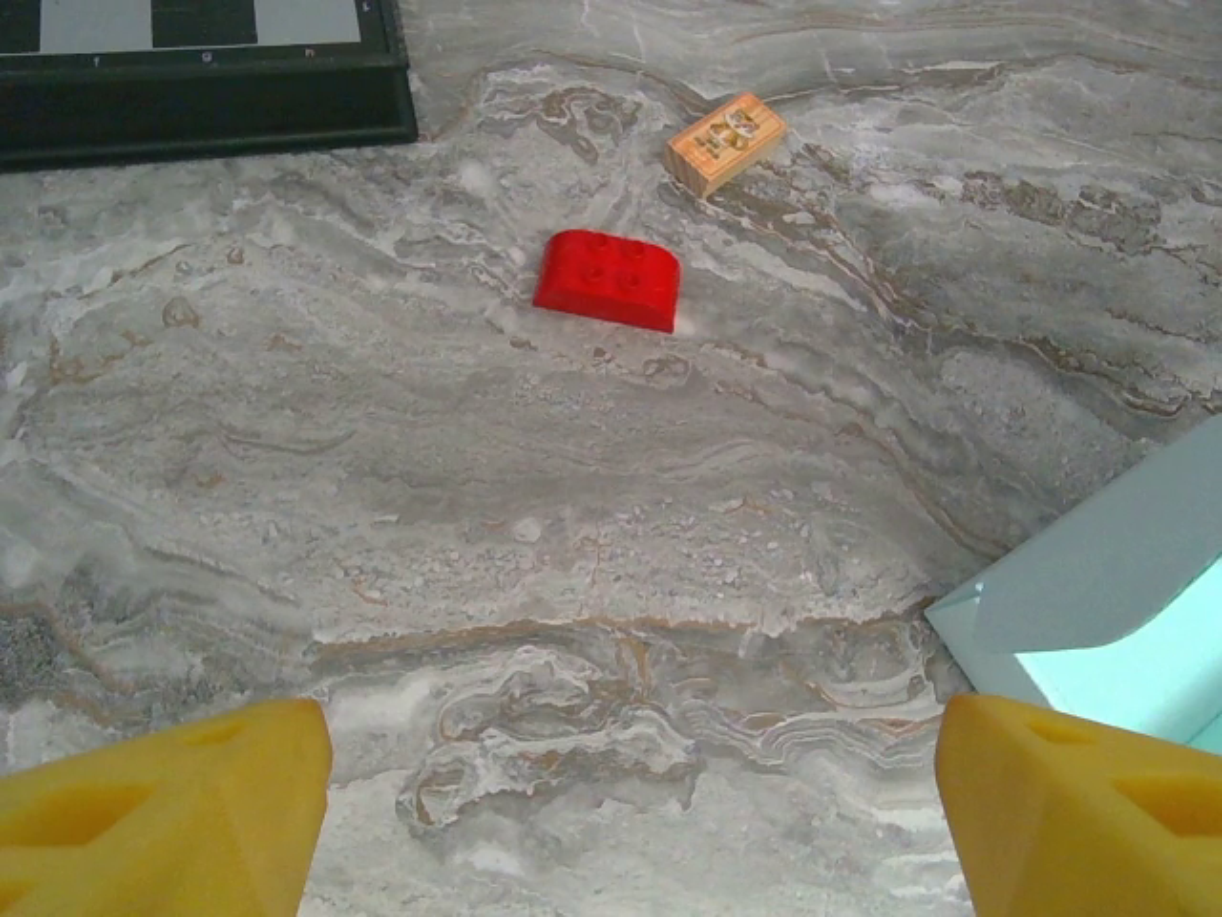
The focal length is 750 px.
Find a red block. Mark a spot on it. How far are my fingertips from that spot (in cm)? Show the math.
Where the fingertips would meet: at (630, 741), depth ≈ 9.3 cm
Red block: at (596, 276), depth ≈ 32.0 cm
Forward = object depth - fingertip depth = 32.0 - 9.3 = 22.7 cm
Right of the fingertips ≈ -1.1 cm
Down from the fingertips ≈ -11.3 cm
Total distance = sqrt(forward^2 + right^2 + down^2) = sqrt(22.7^2 + (-1.1)^2 + (-11.3)^2) = 25.4 cm
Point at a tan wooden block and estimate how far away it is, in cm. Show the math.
Location: (728, 142)
Edges: (707, 117), (742, 169)
Apparent size = sqrt((742 - 707)^2 + (169 - 117)^2) = 63 px
Physical size ≈ 3.2 cm
Distance from the camera = focal length * physical size / apparent size = 750 * 3.2 / 63 = 38.1 cm
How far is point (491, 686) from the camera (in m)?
0.271
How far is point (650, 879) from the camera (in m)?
0.255
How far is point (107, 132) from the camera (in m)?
0.312
